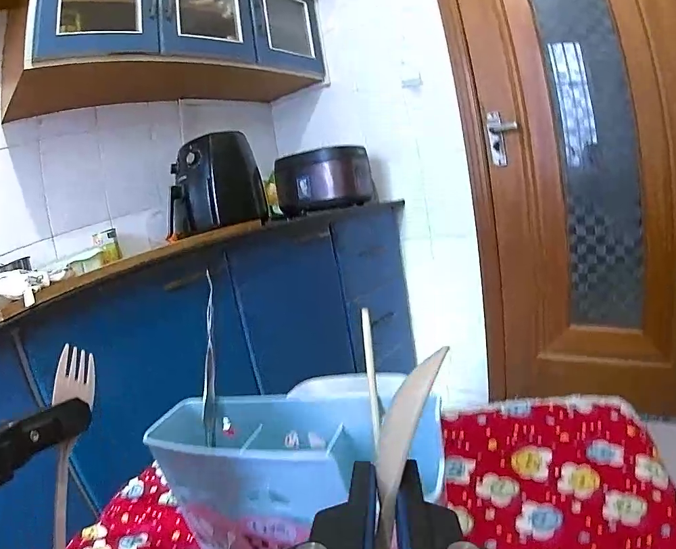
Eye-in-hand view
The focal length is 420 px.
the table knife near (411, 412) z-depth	10.6 cm
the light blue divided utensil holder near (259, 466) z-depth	19.8 cm
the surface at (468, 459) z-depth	34.9 cm
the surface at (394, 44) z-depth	132.7 cm
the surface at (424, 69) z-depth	129.4 cm
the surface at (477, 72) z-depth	119.4 cm
